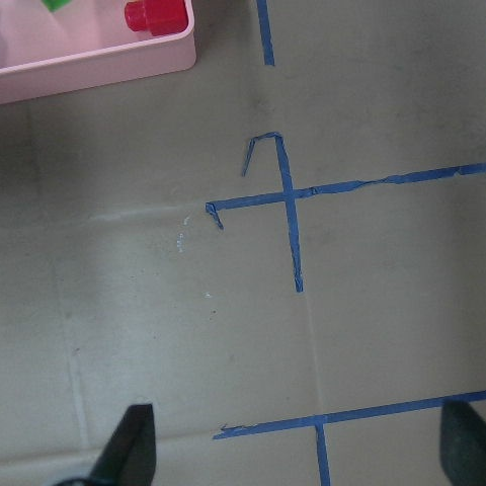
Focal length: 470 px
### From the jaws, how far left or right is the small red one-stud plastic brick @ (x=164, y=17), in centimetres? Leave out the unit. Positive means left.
+10.5

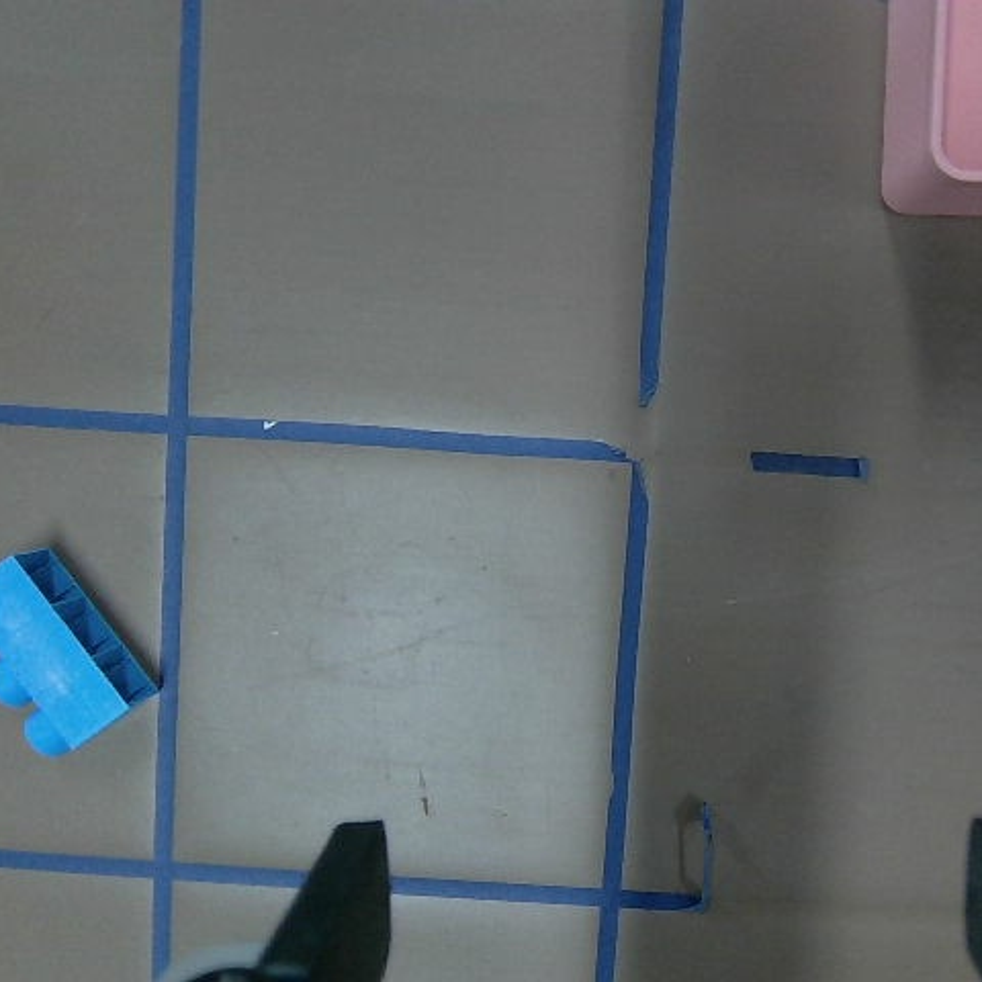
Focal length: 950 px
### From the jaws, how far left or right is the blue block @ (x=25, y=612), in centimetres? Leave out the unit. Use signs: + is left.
+30.8

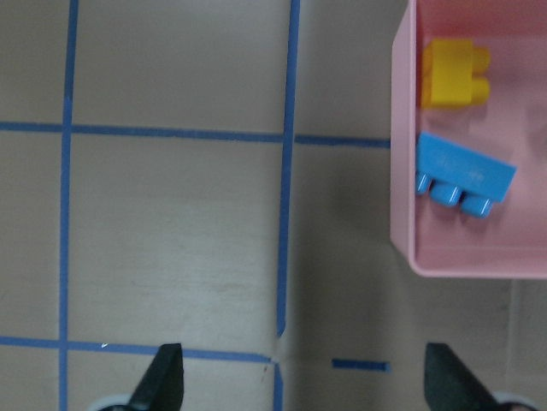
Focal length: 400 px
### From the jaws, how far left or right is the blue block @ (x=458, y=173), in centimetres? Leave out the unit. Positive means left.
-17.5

